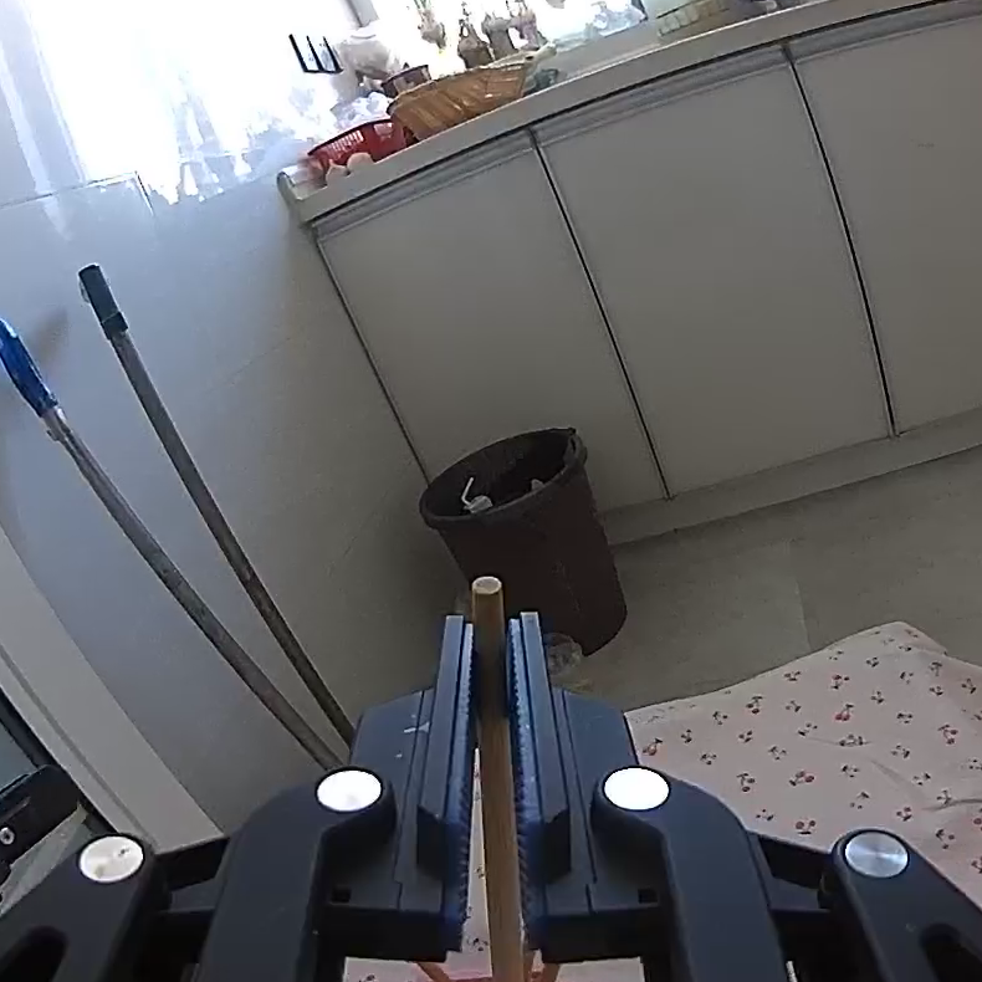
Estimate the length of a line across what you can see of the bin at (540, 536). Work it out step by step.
Actual size ~ 21.7 cm
Opposite edges: (459, 567), (603, 531)
Apparent size = sqrt((603 - 459)**2 + (567 - 531)**2) = 148 px
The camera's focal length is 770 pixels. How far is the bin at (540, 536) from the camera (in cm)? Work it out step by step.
Distance = focal length * actual size / apparent size = 770 * 21.7 / 148 = 112.9 cm
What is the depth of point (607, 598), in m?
1.147
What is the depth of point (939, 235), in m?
0.992
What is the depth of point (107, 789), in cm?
47.6
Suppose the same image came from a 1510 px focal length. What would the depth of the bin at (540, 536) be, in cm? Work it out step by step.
Distance = focal length * actual size / apparent size = 1510 * 21.7 / 148 = 221.4 cm
